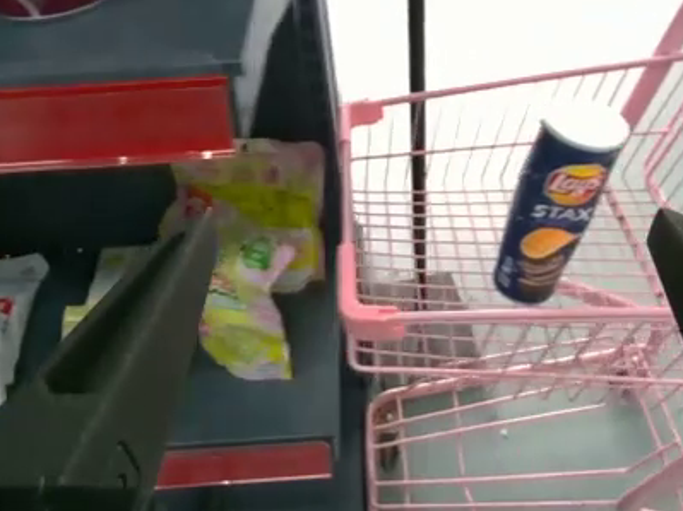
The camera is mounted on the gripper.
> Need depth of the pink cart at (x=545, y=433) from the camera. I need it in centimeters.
101.6 centimeters
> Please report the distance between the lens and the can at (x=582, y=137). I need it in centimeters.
43.6 centimeters
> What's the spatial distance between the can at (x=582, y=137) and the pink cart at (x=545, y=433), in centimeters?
73.3 centimeters
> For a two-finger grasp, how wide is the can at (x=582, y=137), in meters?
0.071 meters
